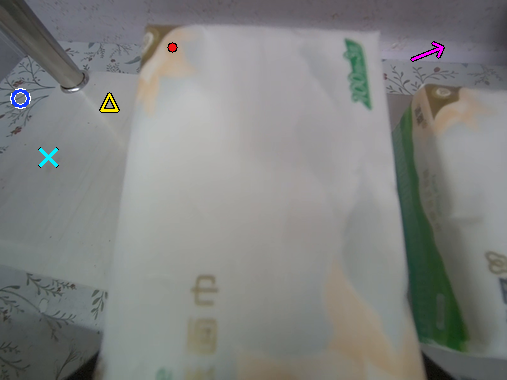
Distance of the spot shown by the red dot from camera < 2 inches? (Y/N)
N
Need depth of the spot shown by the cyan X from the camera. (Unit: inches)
8.1
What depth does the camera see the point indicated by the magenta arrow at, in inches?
12.5
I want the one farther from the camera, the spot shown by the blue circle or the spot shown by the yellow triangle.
spot shown by the blue circle
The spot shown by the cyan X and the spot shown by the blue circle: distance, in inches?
10.0
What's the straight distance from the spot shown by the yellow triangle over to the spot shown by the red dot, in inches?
8.2
